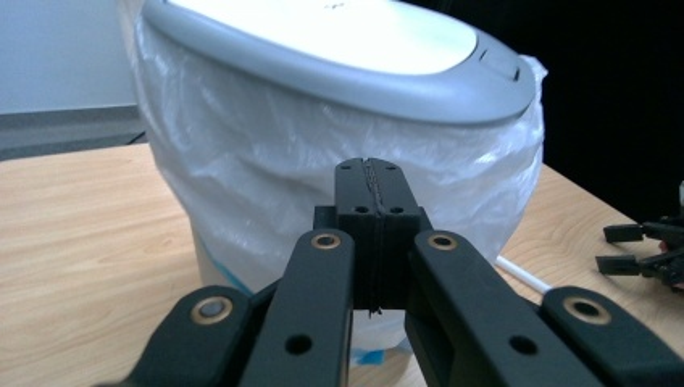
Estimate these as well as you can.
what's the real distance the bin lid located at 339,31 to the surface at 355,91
approx. 0.054 meters

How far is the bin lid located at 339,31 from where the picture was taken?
approx. 0.166 meters

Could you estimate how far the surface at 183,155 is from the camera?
approx. 0.160 meters

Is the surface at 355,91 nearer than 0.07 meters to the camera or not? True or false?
false

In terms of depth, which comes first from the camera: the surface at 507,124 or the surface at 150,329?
the surface at 507,124

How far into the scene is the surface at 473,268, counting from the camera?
approx. 0.068 meters

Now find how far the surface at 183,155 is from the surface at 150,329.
approx. 0.209 meters

